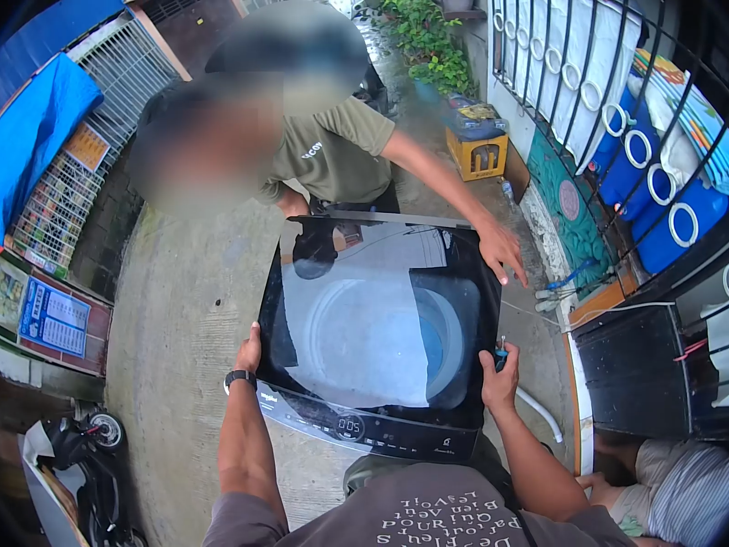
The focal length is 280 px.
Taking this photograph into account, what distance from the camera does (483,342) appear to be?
1.620ft

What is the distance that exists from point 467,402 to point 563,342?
3.370ft

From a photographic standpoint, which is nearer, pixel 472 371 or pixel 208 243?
pixel 472 371

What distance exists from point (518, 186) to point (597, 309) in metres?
0.878

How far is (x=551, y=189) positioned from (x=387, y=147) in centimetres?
122.3

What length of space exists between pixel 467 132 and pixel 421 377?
131.6 centimetres

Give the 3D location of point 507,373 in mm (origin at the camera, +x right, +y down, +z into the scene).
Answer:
(260, 183, 444)

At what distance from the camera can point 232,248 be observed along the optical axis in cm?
199.6

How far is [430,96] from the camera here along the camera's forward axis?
1.779 metres

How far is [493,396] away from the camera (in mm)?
436

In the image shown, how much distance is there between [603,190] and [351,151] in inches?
28.54

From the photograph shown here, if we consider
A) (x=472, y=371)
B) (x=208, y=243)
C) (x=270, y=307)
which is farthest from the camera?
(x=208, y=243)

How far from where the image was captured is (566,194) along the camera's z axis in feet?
3.575

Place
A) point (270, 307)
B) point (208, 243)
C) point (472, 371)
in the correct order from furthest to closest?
1. point (208, 243)
2. point (270, 307)
3. point (472, 371)

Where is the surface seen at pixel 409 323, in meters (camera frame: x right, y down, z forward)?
(0.088, 0.097, 0.541)

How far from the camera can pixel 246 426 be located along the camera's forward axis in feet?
1.296

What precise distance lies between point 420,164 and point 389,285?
10.03 inches

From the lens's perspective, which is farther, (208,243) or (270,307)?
(208,243)

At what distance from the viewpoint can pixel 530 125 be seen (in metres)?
1.247

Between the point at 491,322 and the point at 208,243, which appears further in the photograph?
the point at 208,243

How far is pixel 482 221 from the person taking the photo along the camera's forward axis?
0.511 meters

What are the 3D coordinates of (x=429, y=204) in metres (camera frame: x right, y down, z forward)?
(0.398, -0.425, 1.670)

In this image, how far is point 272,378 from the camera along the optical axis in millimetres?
593
